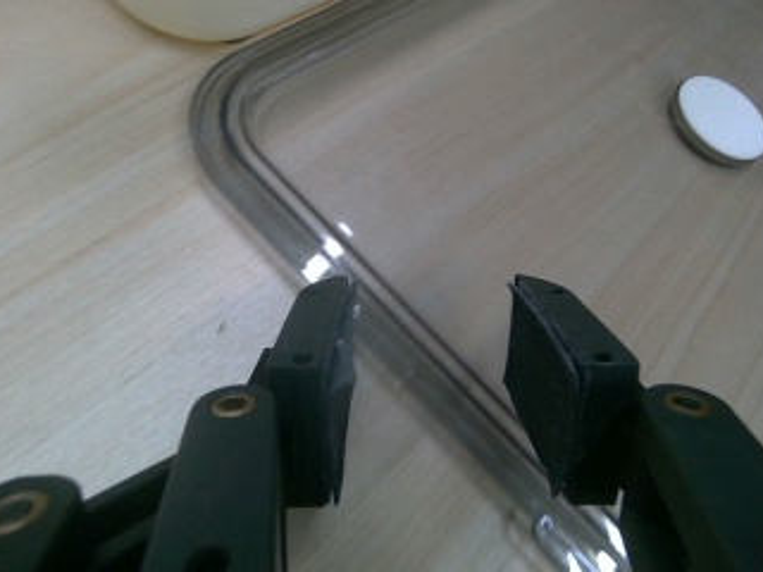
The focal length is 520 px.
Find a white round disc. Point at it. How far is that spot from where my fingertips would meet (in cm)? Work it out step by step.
Where the fingertips would meet: at (425, 320), depth ≈ 11.4 cm
White round disc: at (723, 122), depth ≈ 17.7 cm
Forward = object depth - fingertip depth = 17.7 - 11.4 = 6.3 cm
Right of the fingertips ≈ 10.8 cm
Down from the fingertips ≈ -6.4 cm
Total distance = sqrt(forward^2 + right^2 + down^2) = sqrt(6.3^2 + 10.8^2 + (-6.4)^2) = 14.0 cm
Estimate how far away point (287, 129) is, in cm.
13.4
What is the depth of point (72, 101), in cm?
12.0
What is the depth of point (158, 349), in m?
0.104
